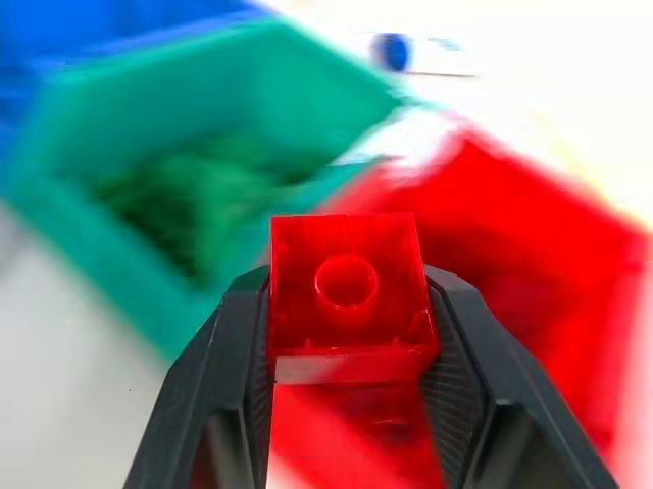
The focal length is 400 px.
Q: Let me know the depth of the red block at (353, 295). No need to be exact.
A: About 8 cm.
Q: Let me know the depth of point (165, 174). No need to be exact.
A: About 21 cm.
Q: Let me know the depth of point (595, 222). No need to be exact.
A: About 20 cm.
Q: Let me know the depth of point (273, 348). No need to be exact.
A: About 8 cm.
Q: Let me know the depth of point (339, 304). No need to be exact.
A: About 8 cm.
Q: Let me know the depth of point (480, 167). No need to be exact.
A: About 21 cm.
